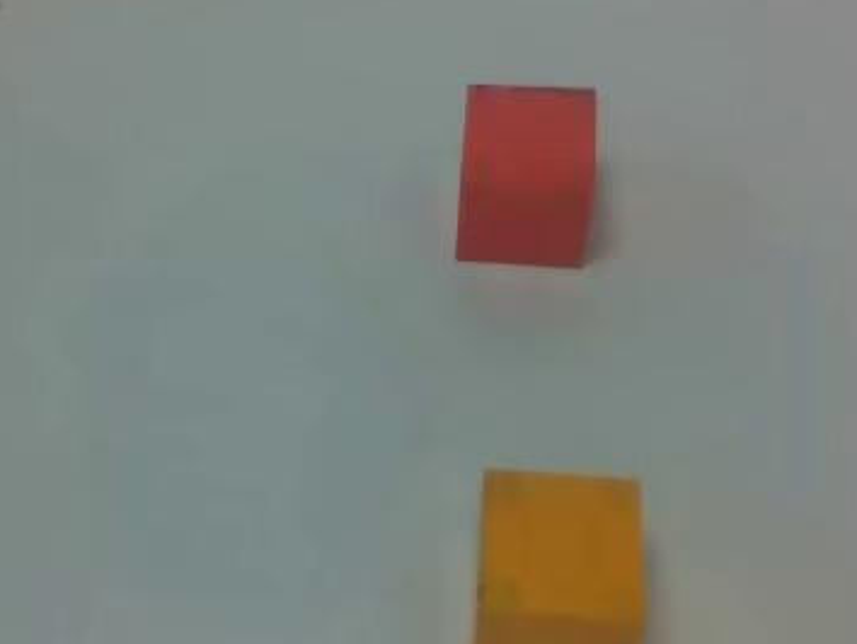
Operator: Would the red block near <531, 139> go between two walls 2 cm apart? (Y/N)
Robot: N
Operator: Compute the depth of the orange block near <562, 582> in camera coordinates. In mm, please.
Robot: 356 mm
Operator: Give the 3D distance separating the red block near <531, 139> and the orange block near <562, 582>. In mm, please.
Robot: 151 mm
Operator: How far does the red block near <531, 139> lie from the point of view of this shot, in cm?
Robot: 45 cm
